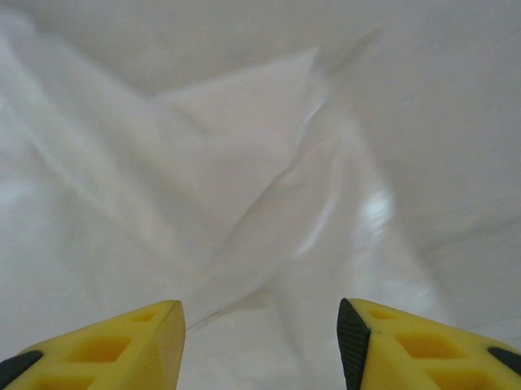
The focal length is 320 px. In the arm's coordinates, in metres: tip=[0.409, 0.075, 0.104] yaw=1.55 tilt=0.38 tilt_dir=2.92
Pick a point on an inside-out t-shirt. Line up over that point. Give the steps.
Inside-out t-shirt: pixel (244, 179)
Where the gripper would land: (248, 245)
Offset right in the image ≈ -0.002 m
Offset up in the image ≈ 0.037 m
Image right, in the arm's axes = (cos(yaw), sin(yaw)) = (cos(1.55), sin(1.55)) = (0.021, 1.000)
Image up, in the arm's axes = (-sin(yaw), cos(yaw)) = (-1.000, 0.021)
Move = offset right * image right + offset up * image up = -0.002 * (0.021, 1.000) + 0.037 * (-1.000, 0.021) = (-0.037, -0.001) m
Goal = tip + move = (0.409, 0.075) + (-0.037, -0.001) = (0.372, 0.074) m
Length of the move = sqrt((-0.037)^2 + (-0.001)^2) = 0.037 m
Lined up already (within 0.02 m)? 0.037 >= 0.02, so no
